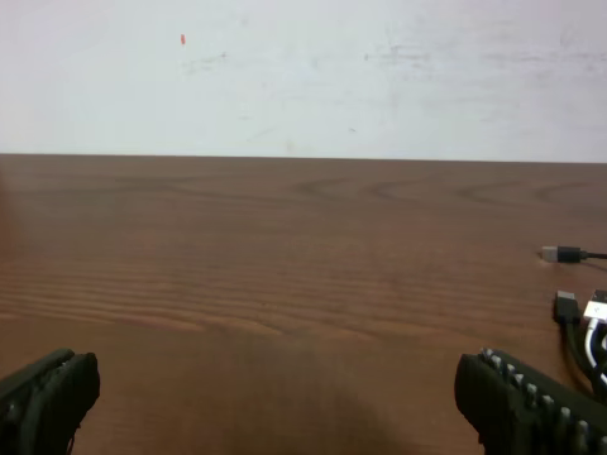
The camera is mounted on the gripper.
Query: From this vantage point, how far off is the spot at pixel (x=330, y=159)?
Result: Roughly 24.0in
Query: What's the depth to the spot at pixel (x=71, y=306)?
Result: Roughly 13.5in
Query: Checking: how far is the spot at pixel (x=5, y=226) from my camera right now?
Result: Roughly 17.7in
Query: What's the depth to the spot at pixel (x=42, y=104)?
Result: Roughly 23.4in
Query: Estimate, in the real 3D scene, the distance from the spot at pixel (x=71, y=306) to the spot at pixel (x=42, y=104).
Result: Roughly 16.0in
Query: Could you work out the distance between the spot at pixel (x=299, y=119) and the spot at pixel (x=84, y=151)?
Result: Roughly 13.6in
